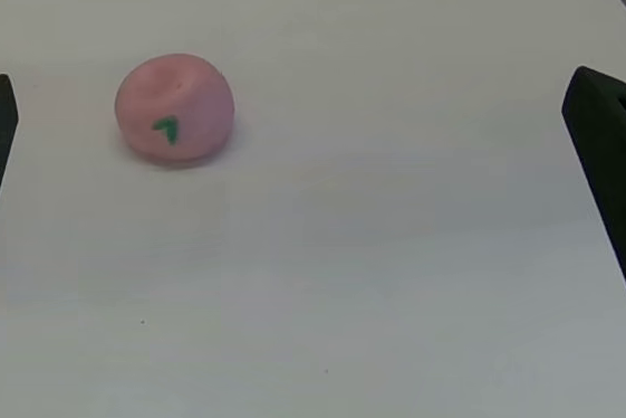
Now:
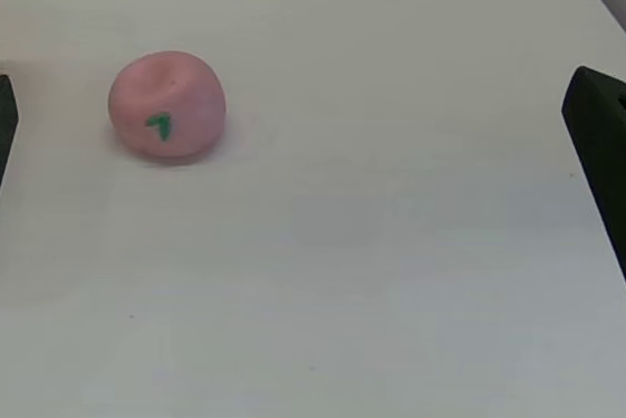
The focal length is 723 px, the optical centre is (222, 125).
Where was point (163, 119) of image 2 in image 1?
[170, 122]
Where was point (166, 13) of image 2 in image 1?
[172, 14]
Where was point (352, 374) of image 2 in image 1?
[363, 379]
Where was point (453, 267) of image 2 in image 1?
[466, 268]
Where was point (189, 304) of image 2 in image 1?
[197, 309]
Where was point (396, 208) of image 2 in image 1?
[407, 208]
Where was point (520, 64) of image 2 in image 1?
[531, 59]
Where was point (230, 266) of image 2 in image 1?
[239, 270]
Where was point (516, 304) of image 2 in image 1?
[530, 305]
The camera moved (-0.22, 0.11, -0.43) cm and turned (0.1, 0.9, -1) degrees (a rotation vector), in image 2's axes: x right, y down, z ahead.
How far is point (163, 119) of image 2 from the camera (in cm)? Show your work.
In image 1: (170, 122)
Lens distortion: small
Corrected for the turn = (170, 122) rotated by (-0.1, -0.9, 1) degrees = (159, 122)
Disparity in x = 159 - 163 = -4 px, too small to triangulate
Depth by eye ≈ 35.2 cm
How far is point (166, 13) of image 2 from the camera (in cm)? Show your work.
In image 1: (172, 14)
Lens distortion: small
Corrected for the turn = (172, 14) rotated by (-0.1, -0.9, 1) degrees = (163, 14)
Disparity in x = 163 - 166 = -3 px, too small to triangulate
Depth by eye ≈ 48.8 cm
